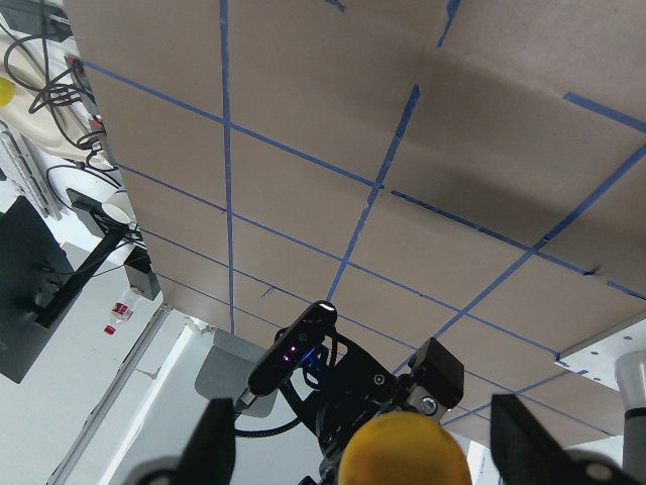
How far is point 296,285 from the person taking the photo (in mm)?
1044

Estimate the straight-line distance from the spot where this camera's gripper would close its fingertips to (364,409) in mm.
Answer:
154

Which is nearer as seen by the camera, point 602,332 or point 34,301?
point 602,332

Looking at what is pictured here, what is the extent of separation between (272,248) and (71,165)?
58.6 centimetres

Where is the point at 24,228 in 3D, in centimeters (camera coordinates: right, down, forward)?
(-73.1, -2.6, 111.7)

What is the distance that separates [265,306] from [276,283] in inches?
6.24

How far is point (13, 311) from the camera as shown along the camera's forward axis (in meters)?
1.143

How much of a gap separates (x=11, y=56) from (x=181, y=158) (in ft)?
1.179

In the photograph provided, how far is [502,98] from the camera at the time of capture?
49.2 cm

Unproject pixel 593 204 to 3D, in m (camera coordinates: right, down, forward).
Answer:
(0.317, -0.042, 0.559)

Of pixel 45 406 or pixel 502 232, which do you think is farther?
pixel 45 406

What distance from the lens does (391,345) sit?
111.7 centimetres

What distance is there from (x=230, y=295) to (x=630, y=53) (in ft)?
3.402

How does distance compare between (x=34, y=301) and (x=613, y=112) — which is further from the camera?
(x=34, y=301)

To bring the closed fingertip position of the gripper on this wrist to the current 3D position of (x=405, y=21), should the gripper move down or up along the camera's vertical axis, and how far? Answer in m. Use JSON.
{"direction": "up", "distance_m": 0.276}

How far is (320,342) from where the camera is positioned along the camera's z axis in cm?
34.6

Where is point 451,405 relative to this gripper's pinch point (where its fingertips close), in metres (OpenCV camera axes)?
(0.054, 0.027, 0.085)

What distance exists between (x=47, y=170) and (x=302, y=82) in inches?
37.75

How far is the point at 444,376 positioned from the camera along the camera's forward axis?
9.83 inches

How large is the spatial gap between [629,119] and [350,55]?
292mm

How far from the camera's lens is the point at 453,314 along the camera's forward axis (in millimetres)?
891

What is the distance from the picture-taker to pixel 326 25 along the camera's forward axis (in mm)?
498

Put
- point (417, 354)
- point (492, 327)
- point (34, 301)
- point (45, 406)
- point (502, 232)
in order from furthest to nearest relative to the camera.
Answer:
point (45, 406) → point (34, 301) → point (492, 327) → point (502, 232) → point (417, 354)

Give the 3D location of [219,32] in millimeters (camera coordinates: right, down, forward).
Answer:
(-131, -247, 557)

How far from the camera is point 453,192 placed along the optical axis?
0.629m

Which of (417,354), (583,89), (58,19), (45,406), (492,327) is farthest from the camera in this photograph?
(45,406)

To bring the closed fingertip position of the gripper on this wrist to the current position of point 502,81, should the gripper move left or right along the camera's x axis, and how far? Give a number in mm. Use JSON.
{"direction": "right", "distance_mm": 166}
